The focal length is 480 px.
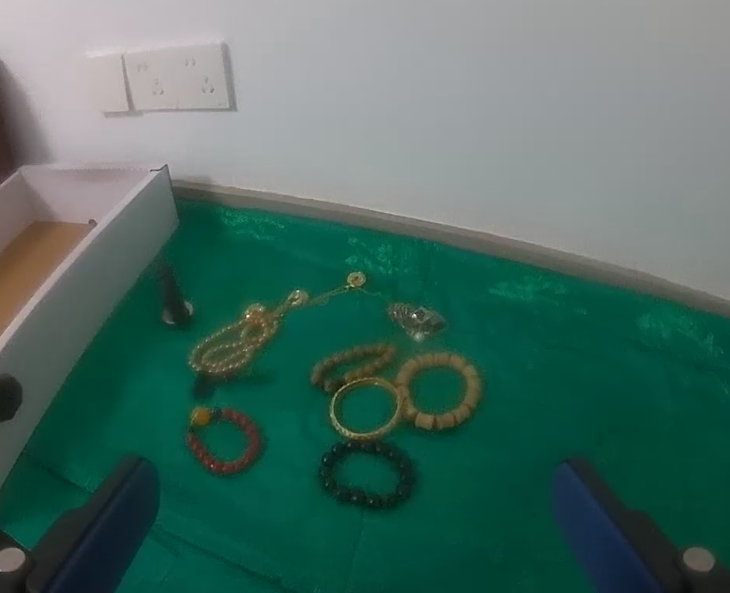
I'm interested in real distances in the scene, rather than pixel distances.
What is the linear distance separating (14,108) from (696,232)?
1.059 meters

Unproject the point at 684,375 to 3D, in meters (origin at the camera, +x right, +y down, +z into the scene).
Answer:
(0.372, 0.087, 0.455)

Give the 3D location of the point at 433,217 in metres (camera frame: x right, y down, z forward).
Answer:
(0.083, -0.097, 0.570)

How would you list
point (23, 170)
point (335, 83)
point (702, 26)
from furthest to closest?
point (23, 170) → point (335, 83) → point (702, 26)

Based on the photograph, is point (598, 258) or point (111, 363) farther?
point (598, 258)

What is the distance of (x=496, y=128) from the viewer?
0.477 meters

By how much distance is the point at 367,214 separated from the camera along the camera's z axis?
0.584 meters

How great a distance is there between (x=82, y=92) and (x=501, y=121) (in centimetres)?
59.0

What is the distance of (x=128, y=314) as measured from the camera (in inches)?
19.74

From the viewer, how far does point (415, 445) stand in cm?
40.0

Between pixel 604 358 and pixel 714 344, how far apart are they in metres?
0.178

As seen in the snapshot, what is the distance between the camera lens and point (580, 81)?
41.4 centimetres

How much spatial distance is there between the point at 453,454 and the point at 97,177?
0.583 m

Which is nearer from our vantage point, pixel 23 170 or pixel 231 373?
pixel 231 373

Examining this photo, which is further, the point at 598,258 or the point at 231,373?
the point at 598,258

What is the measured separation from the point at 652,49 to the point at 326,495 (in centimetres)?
52.0

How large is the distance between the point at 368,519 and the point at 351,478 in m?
0.039

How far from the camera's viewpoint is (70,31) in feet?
1.673

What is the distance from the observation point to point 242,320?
49.8 centimetres

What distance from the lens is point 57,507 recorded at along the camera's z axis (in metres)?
0.325

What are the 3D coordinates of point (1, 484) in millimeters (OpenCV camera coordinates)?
(-345, 174, 326)

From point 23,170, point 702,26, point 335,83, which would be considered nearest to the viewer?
point 702,26

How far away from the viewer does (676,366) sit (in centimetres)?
46.5
